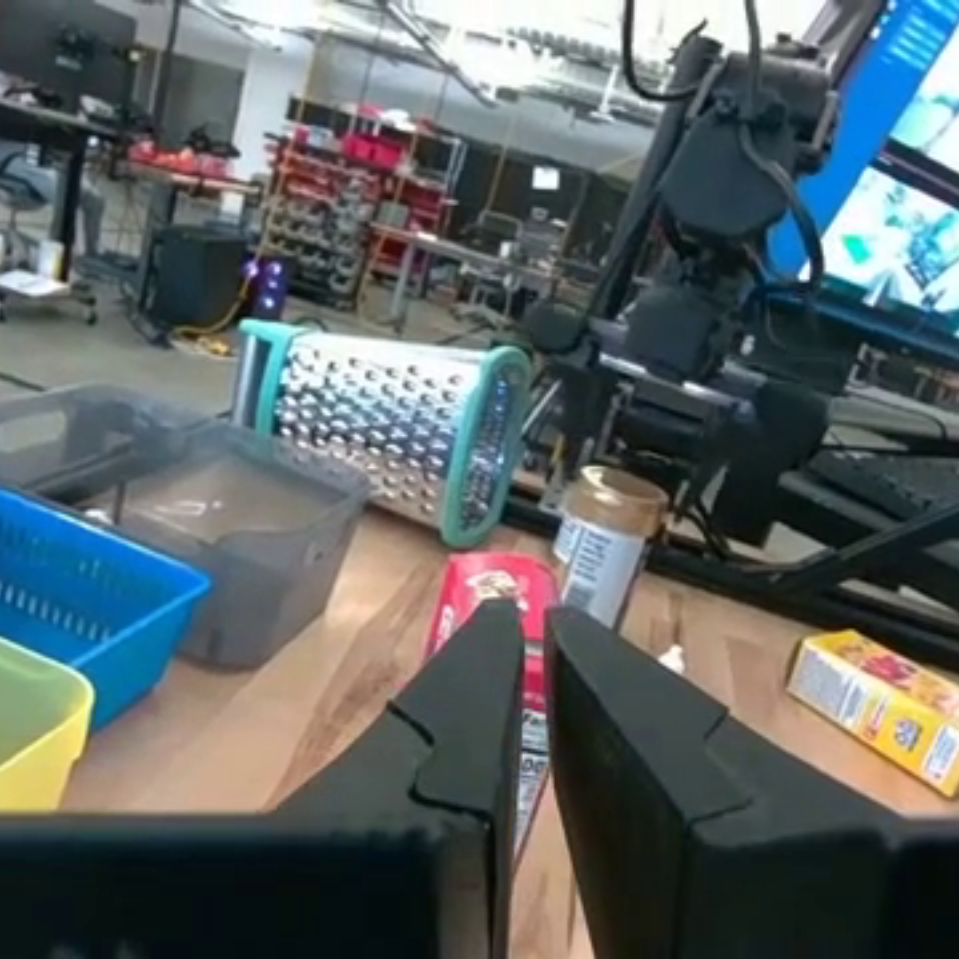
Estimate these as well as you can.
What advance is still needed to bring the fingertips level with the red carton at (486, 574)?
~0.200 m
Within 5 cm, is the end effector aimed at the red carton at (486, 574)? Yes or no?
no
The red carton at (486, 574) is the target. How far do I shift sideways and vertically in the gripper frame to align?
right 0.001 m / down 0.087 m
